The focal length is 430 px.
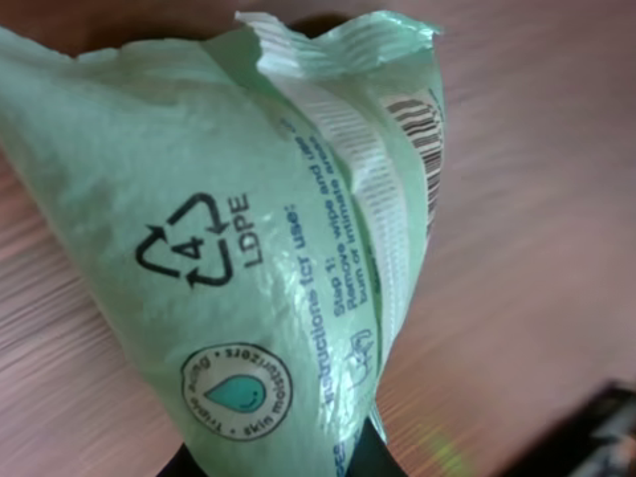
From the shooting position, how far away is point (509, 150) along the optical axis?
14.3 centimetres

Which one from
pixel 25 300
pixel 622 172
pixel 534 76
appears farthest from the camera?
pixel 622 172

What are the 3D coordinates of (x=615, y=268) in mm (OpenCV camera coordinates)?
(160, 16, 242)

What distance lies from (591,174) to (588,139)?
1.9 centimetres

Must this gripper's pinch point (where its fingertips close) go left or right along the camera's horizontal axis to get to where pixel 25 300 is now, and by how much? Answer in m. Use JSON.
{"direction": "left", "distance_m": 0.052}

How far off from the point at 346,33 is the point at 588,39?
0.10 meters

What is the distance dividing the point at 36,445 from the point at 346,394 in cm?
8.9

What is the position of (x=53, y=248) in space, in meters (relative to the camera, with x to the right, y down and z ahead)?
(-0.052, 0.002, 0.081)

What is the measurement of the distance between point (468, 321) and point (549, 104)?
89 millimetres

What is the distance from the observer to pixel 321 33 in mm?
89

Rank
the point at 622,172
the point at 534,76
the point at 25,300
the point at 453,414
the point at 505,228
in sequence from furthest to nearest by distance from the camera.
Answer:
1. the point at 453,414
2. the point at 622,172
3. the point at 505,228
4. the point at 534,76
5. the point at 25,300

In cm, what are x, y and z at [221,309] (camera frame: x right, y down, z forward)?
(-1.2, 0.9, 5.3)

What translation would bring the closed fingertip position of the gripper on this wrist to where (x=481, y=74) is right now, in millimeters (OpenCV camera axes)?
(51, -79, 25)

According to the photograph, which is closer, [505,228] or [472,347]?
[505,228]

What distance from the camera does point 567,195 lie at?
17.6 centimetres

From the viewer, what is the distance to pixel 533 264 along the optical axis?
0.19m

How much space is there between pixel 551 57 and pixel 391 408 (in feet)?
0.47

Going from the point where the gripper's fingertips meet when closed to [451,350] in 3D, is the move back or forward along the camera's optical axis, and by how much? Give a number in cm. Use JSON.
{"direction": "forward", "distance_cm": 9.4}

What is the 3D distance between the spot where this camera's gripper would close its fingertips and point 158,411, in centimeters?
4.5

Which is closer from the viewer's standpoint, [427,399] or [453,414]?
[427,399]

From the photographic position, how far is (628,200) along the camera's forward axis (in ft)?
0.69

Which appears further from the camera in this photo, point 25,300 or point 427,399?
point 427,399

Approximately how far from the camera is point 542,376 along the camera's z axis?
0.27m

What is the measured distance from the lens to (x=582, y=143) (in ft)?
0.54

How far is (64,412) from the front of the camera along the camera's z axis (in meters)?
0.10

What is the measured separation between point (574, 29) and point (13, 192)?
152mm

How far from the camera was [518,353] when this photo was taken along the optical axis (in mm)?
230
